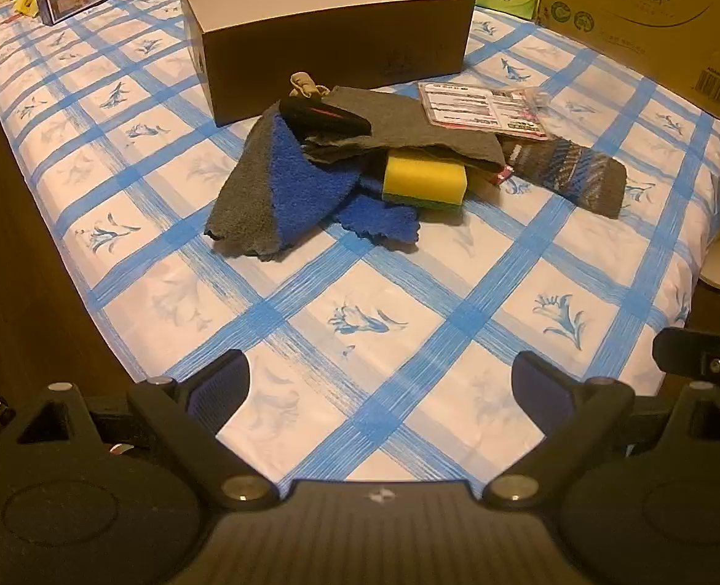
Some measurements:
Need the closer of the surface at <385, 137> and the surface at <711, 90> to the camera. The surface at <385, 137>
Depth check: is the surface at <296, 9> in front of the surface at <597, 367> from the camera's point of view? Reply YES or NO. NO
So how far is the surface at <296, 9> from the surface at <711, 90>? 70.1 centimetres
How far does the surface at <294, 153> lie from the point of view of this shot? 37.4 centimetres
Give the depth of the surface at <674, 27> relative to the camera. 51.4 centimetres
